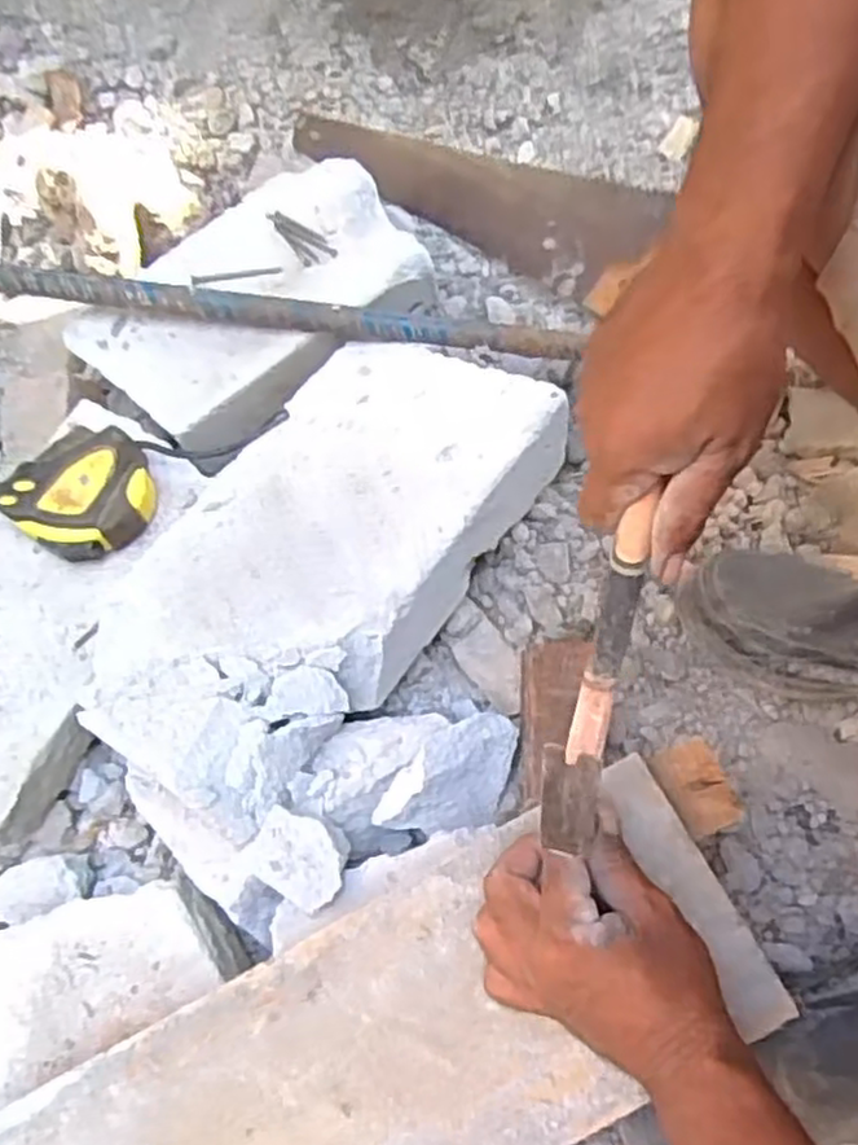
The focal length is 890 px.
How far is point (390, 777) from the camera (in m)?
0.599
